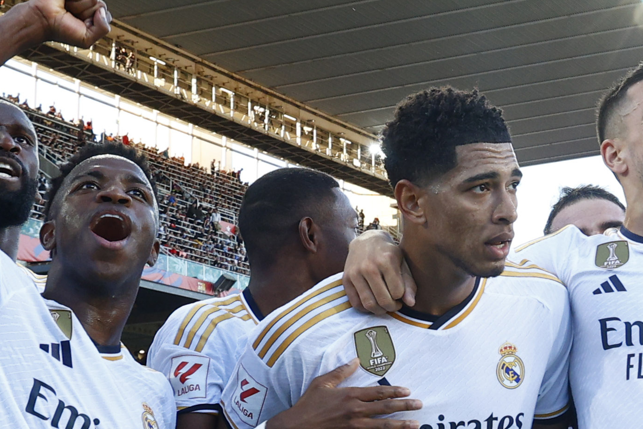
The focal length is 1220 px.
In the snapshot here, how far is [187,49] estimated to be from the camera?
37359mm

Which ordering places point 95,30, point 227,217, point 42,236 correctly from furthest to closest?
point 227,217
point 42,236
point 95,30

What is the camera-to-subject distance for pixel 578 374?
3.33m

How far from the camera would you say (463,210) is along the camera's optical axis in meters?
3.25

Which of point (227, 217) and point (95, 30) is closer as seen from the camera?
point (95, 30)

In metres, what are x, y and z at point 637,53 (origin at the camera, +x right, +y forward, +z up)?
(9.46, 36.58, 4.80)

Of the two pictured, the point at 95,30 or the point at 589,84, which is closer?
the point at 95,30

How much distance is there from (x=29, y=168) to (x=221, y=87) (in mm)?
36484

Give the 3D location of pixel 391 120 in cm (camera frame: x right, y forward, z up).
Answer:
(21, 360, 27)

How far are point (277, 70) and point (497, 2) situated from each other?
8.16m

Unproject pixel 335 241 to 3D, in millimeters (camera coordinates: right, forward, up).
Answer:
(47, 4144, -92)

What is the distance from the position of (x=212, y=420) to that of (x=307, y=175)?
1.10 metres

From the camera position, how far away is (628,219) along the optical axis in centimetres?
359

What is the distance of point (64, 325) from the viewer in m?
3.08

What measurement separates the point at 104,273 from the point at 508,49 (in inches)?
1345

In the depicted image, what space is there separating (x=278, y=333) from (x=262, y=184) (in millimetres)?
1009

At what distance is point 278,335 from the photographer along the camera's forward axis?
3.32 metres

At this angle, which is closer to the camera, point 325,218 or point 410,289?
point 410,289

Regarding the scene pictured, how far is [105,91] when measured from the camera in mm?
37236

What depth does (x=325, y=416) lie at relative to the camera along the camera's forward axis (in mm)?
2966

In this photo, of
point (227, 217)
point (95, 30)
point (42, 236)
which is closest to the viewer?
point (95, 30)

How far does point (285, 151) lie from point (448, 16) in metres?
10.2

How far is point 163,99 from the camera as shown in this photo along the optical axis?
37992mm
